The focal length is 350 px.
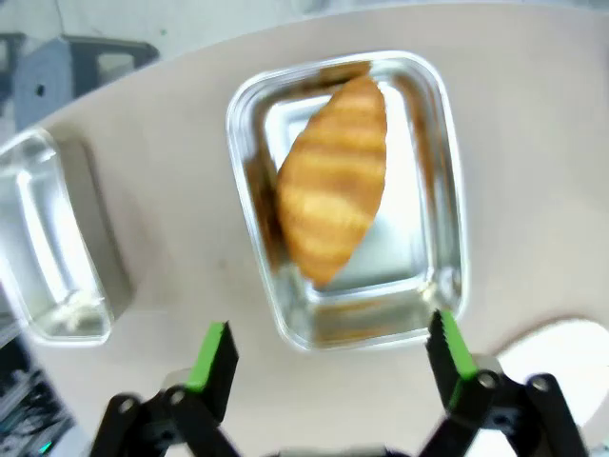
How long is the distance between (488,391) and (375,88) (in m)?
0.178

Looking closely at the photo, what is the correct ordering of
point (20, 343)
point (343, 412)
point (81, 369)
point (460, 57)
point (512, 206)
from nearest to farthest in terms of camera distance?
point (460, 57) → point (512, 206) → point (343, 412) → point (81, 369) → point (20, 343)

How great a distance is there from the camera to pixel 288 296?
0.249 meters

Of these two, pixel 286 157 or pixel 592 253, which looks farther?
pixel 592 253

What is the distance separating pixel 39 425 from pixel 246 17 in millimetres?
2001

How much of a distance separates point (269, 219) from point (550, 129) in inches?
9.28

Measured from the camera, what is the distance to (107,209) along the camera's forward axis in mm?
271

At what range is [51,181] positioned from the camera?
26.7 centimetres

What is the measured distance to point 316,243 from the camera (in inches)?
8.77

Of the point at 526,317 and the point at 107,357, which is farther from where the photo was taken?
the point at 107,357

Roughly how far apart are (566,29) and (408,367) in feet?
1.108

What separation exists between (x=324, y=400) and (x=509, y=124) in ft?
0.978

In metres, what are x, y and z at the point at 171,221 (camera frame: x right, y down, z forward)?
(-0.109, -0.010, 0.270)

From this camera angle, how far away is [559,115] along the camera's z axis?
217 millimetres

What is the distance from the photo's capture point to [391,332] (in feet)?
0.754

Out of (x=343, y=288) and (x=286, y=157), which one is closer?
(x=286, y=157)

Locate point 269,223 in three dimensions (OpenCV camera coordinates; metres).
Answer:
(-0.023, -0.007, 0.230)

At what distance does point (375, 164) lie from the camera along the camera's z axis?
205mm

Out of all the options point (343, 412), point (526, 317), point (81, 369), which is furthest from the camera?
point (81, 369)

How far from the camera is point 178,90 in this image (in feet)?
0.775

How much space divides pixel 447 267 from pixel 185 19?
4.095 ft

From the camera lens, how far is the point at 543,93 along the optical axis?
21.3 cm

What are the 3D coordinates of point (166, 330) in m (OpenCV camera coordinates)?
(-0.133, 0.093, 0.304)
